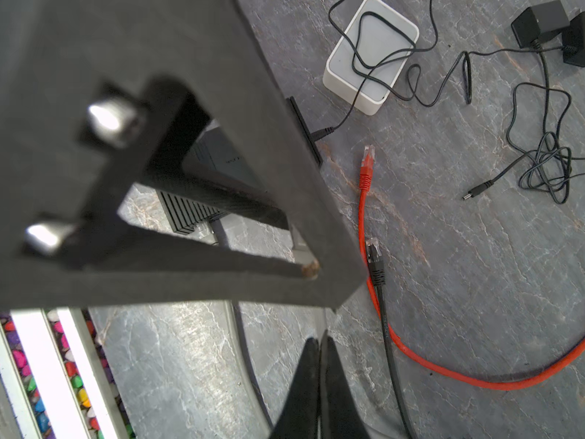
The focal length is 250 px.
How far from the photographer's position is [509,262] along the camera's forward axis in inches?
9.90

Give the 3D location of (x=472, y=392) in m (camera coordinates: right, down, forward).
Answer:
(0.183, 0.164, 0.236)

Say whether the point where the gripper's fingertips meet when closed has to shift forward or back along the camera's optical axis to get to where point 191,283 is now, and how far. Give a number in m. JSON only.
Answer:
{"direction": "back", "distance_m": 0.039}

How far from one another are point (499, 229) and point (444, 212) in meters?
0.070

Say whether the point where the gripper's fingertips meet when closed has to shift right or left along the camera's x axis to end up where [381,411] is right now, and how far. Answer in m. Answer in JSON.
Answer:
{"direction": "right", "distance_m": 0.076}

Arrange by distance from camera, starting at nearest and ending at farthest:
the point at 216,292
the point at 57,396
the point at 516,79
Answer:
1. the point at 216,292
2. the point at 57,396
3. the point at 516,79

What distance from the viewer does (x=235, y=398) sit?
227 millimetres

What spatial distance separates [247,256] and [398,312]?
0.226 m

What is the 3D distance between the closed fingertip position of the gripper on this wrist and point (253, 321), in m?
0.150

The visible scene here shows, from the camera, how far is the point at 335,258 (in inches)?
2.49

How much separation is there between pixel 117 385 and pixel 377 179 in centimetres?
28.9

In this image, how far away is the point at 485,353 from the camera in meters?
0.240

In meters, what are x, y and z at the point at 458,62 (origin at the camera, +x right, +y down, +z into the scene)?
(0.201, -0.178, 0.273)

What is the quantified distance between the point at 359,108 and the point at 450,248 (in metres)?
0.172

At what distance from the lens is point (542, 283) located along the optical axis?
251mm

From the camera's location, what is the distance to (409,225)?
9.82 inches

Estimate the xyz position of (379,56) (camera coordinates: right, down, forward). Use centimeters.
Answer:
(9.1, -15.9, 24.3)

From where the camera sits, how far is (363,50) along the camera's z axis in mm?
243

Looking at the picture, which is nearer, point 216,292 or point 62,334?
point 216,292

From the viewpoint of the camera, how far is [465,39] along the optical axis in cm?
27.6

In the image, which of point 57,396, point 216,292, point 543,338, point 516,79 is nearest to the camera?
point 216,292

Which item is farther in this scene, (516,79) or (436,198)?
(516,79)

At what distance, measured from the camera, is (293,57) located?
26.2 centimetres

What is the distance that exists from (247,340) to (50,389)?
0.511 ft

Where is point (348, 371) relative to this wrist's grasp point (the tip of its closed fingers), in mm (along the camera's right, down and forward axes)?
(45, 87, 137)

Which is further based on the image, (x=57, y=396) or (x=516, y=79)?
(x=516, y=79)

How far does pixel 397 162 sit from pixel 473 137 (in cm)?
10.1
